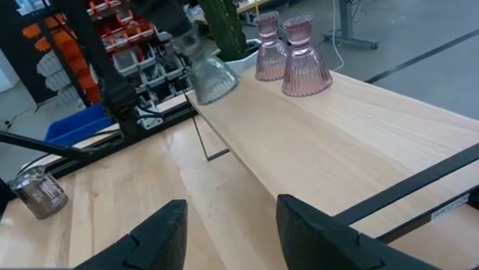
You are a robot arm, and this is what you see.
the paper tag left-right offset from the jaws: right 18.4cm
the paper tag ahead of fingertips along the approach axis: 10.2cm
